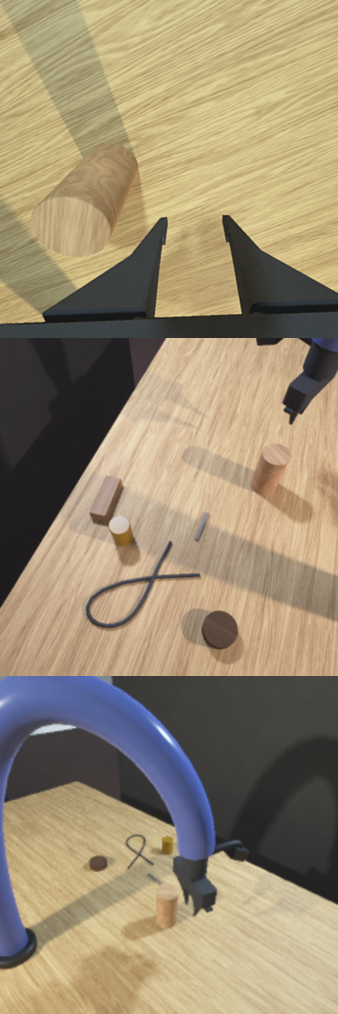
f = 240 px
Checking: how far is the spot at column 25, row 231 from my camera right now?
roughly 27.7 centimeters
How far back from the lens is the spot at column 209, row 174?
roughly 22.9 centimeters
whats closer to the camera the cylinder near column 87, row 202 or the spot at column 12, row 299
the cylinder near column 87, row 202
Tell me the depth offset from the spot at column 55, row 131 to the spot at column 7, row 217.
roughly 4.8 centimeters
I need to know: is the spot at column 189, row 308 over 18 centimeters from the camera? Return a boolean.
true
What depth would a depth sensor at the camera report for the spot at column 112, row 64?
roughly 19.2 centimeters
What is the direct line distance between the cylinder near column 87, row 202 and the spot at column 209, row 174?
roughly 12.3 centimeters
